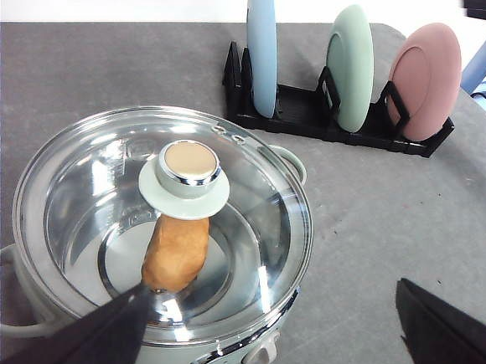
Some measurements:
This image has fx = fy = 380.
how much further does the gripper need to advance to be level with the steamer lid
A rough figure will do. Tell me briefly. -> That'd be 248 mm.
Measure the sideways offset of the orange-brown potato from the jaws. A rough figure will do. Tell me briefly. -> Just about 88 mm to the left.
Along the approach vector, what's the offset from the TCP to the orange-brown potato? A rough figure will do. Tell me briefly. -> 199 mm along the approach axis.
